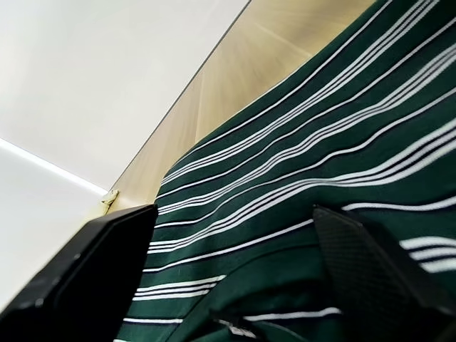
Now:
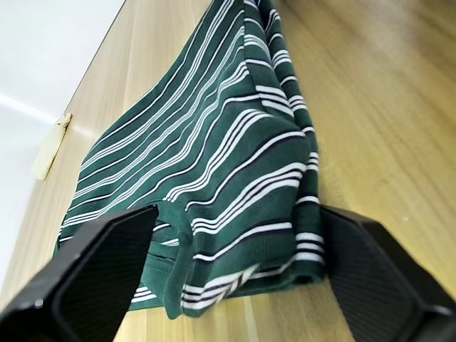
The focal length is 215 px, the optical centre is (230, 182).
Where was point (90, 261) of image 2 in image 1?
on the gripper
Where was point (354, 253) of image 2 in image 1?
on the gripper
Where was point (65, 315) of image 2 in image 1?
on the gripper
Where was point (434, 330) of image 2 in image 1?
on the gripper
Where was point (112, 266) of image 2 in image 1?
on the gripper
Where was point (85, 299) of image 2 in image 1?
on the gripper
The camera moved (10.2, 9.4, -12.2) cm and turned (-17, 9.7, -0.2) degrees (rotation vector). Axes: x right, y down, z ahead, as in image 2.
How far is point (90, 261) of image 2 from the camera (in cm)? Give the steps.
Same point in image 1: it moves with the camera, so can't triangulate
Estimated depth ~ 5.8 cm
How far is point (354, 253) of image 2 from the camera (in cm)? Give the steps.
Same point in image 1: it moves with the camera, so can't triangulate
Estimated depth ~ 6.6 cm
